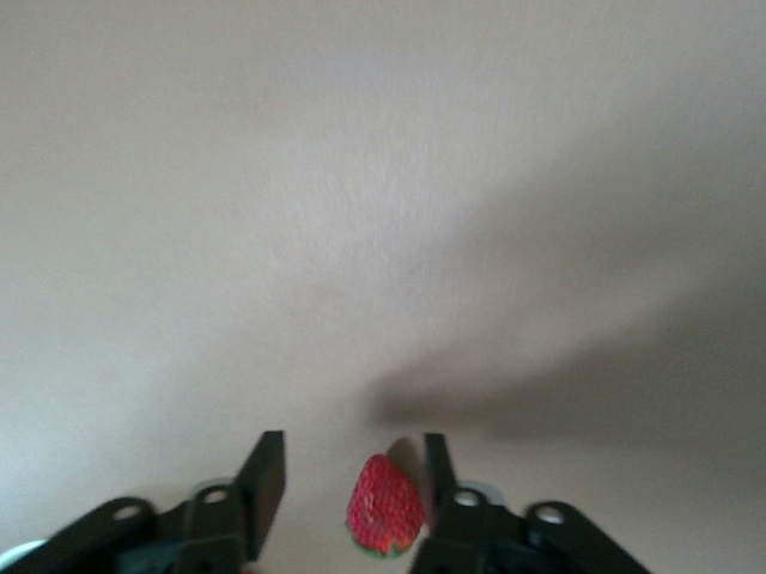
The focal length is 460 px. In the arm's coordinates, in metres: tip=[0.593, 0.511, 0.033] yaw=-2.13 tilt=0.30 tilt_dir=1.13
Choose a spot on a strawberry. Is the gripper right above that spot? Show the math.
Strawberry: pixel (384, 513)
Spot straight below the gripper: (385, 414)
Gap right in the picture ≈ 0.008 m
Gap up in the picture ≈ -0.026 m
Picture right, in the arm's axes = (cos(yaw), sin(yaw)) = (cos(-2.13), sin(-2.13)) = (-0.531, -0.848)
Picture up, in the arm's axes = (-sin(yaw), cos(yaw)) = (0.848, -0.531)
Move = gap right × picture right + gap up × picture up = 0.008 × (-0.531, -0.848) + (-0.026) × (0.848, -0.531) = (-0.026, 0.007) m
New position = tip + move = (0.593, 0.511) + (-0.026, 0.007) = (0.567, 0.518) m
Length of the move = √((-0.026)² + 0.007²) = 0.027 m
Lined up (within 0.02 m)? 0.027 ≥ 0.02, so no
